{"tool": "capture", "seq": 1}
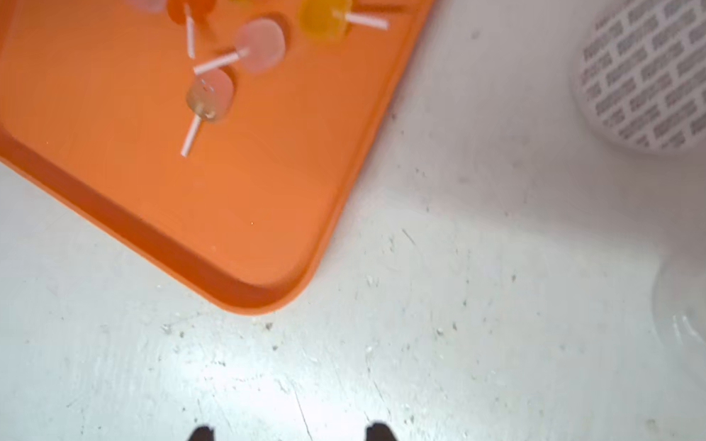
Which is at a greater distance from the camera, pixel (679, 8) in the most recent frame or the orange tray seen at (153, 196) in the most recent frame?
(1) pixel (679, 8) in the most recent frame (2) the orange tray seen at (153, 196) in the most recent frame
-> 2
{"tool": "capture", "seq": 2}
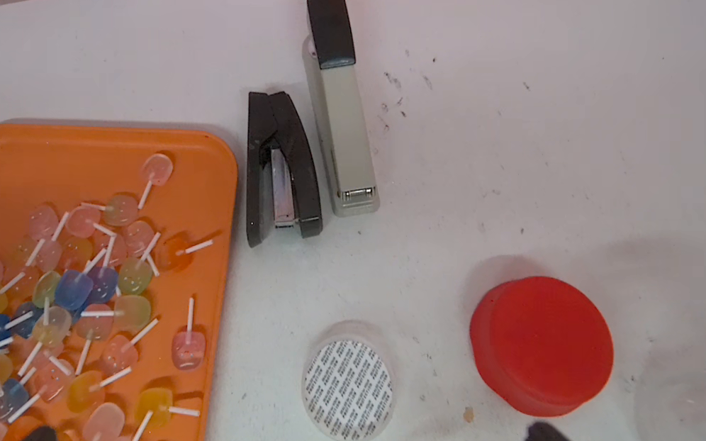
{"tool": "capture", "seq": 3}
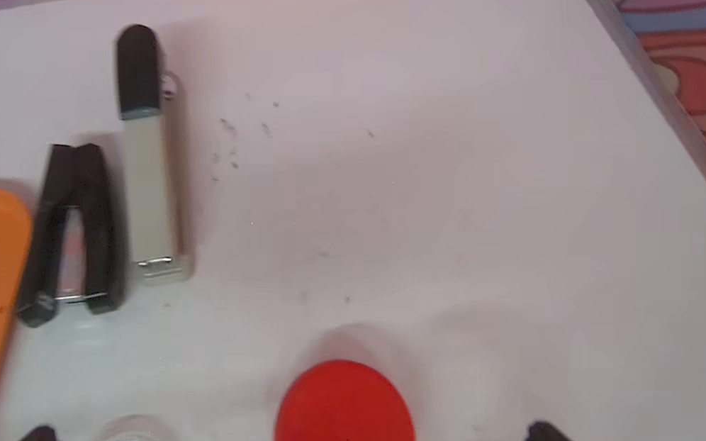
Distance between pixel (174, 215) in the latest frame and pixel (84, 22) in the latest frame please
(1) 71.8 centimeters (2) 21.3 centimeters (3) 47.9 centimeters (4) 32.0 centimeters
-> 2
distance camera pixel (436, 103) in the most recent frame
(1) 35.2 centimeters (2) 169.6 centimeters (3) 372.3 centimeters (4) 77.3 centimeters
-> 1
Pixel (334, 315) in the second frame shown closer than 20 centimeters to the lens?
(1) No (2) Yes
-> 1
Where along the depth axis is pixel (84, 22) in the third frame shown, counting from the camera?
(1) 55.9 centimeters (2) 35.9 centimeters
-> 2
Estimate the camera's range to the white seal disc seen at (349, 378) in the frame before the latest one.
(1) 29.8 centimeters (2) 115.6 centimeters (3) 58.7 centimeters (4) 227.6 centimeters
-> 1
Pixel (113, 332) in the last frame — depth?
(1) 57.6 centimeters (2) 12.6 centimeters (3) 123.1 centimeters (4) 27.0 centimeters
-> 4
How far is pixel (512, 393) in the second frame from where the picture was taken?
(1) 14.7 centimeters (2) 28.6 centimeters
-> 2
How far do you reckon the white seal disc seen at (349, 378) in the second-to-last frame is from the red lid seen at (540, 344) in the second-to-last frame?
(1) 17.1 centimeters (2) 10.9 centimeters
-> 2
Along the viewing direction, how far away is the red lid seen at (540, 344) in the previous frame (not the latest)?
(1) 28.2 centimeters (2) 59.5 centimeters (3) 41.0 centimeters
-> 1
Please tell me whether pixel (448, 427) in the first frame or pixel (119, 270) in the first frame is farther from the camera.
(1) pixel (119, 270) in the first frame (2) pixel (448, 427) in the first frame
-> 1
